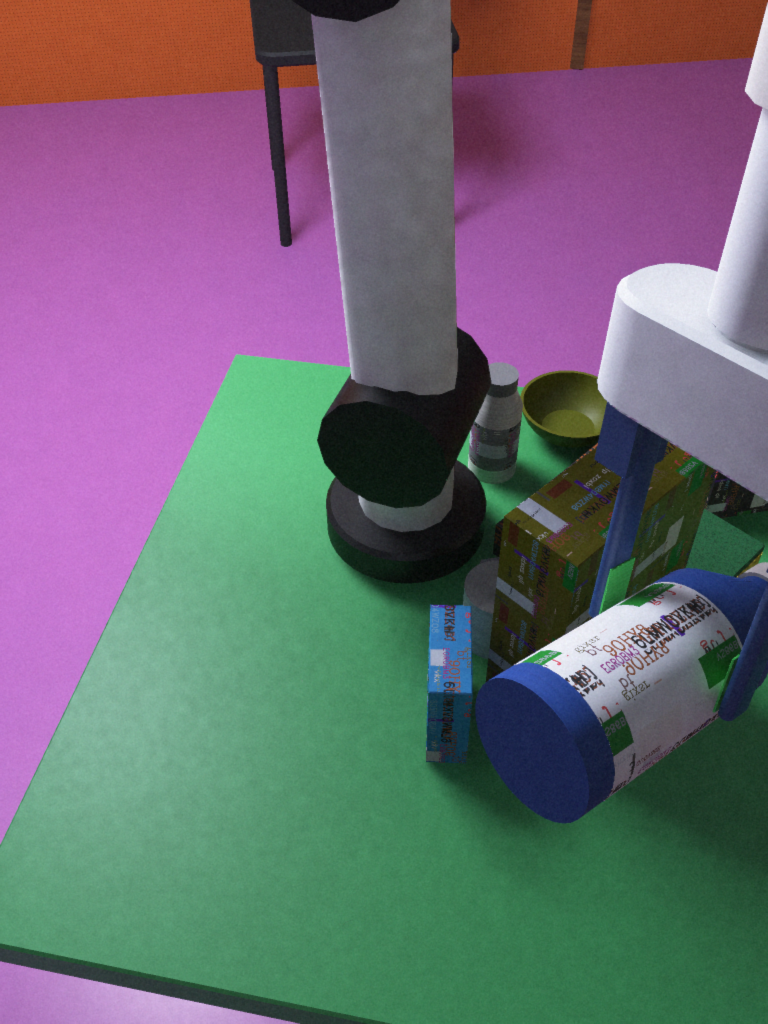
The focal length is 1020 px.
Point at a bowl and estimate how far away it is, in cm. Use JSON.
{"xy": [564, 407], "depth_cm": 95.6}
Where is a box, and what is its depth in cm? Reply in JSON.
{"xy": [449, 683], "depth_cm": 64.6}
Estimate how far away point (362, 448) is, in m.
0.73
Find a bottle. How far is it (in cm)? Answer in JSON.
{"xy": [497, 428], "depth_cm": 84.7}
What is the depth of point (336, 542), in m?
0.82
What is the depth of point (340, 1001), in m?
0.59
